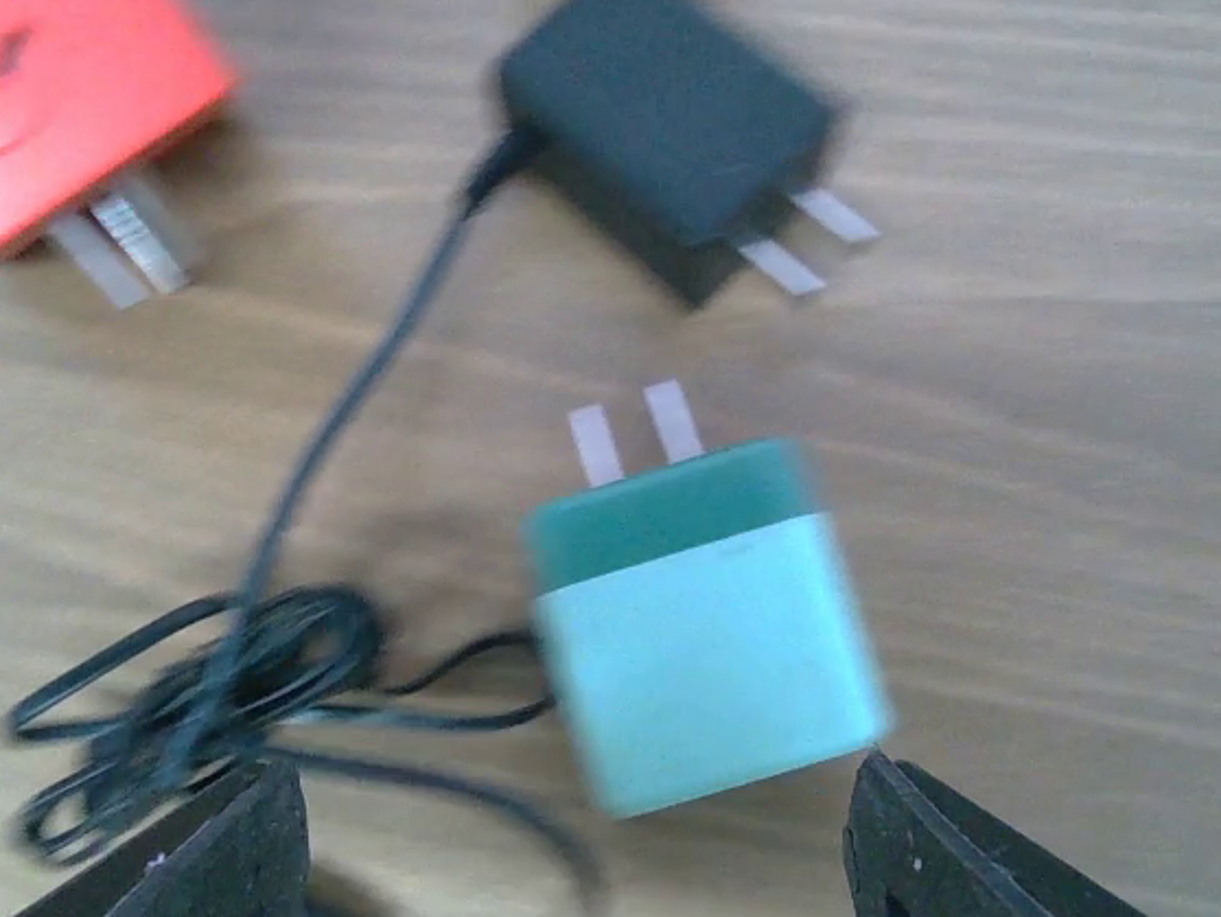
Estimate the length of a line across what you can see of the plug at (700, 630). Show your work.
Physical size ≈ 4.4 cm
Edge pixels: (650, 472), (749, 783)
Size in the image = √((749 - 650)² + (783 - 472)²) = 326 px
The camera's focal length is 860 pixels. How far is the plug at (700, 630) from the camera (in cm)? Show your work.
Distance from the camera = focal length · physical size / size in the image = 860 · 4.4 / 326 = 11.6 cm
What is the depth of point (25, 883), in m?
0.14
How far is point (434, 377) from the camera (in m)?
0.16
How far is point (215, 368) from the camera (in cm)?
16.0
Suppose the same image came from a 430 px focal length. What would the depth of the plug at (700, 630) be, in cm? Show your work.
Distance from the camera = focal length · physical size / size in the image = 430 · 4.4 / 326 = 5.8 cm
